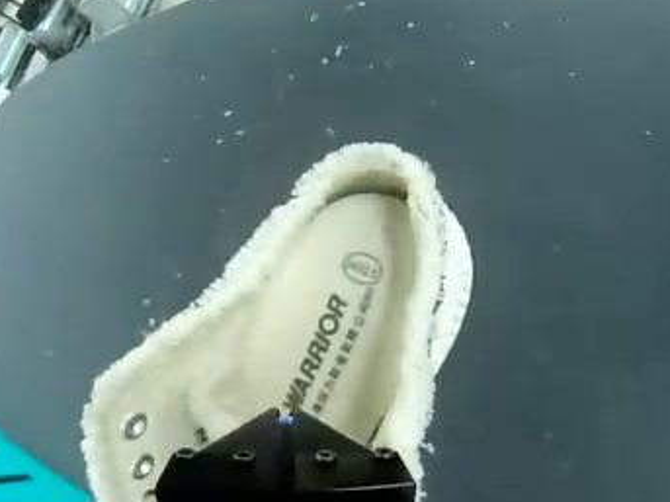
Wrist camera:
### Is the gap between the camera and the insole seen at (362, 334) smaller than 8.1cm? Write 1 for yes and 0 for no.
0

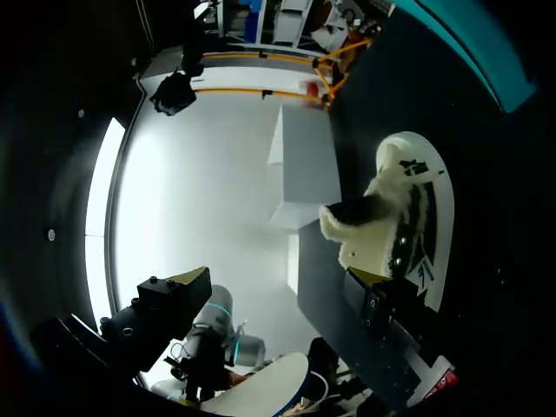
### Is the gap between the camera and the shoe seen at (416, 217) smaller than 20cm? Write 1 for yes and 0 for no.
1

